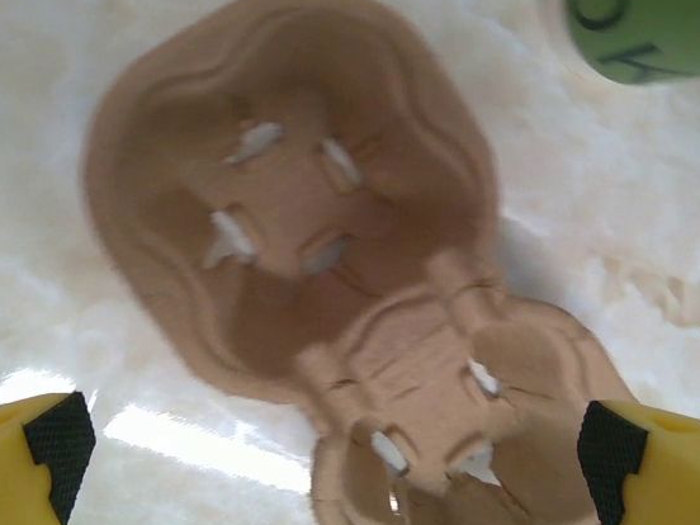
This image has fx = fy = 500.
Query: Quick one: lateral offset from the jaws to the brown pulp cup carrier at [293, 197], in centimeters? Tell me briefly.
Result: Estimate: 1.5 cm left.
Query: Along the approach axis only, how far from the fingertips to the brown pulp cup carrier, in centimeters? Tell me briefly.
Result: The brown pulp cup carrier: 9.9 cm.
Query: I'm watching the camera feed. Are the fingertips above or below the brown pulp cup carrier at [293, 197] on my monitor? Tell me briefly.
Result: The fingertips appear below the brown pulp cup carrier at [293, 197] in the photo.
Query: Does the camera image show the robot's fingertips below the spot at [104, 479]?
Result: No.
